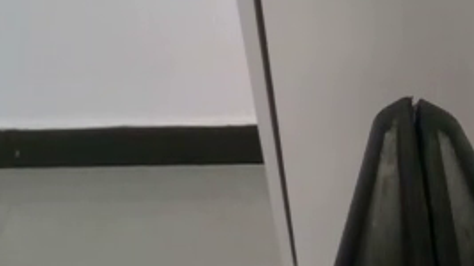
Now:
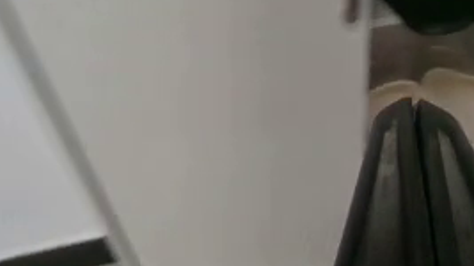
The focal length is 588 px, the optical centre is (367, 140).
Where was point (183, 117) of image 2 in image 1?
out of view
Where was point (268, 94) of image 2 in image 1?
out of view
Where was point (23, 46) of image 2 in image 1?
out of view
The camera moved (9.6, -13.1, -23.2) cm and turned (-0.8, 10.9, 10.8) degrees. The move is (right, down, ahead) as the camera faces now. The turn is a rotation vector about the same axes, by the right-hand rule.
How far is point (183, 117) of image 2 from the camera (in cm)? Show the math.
In image 1: out of view, so can't triangulate
Estimated depth ≈ 44.5 cm
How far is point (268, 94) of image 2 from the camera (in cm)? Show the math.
In image 1: out of view, so can't triangulate
Estimated depth ≈ 46.0 cm
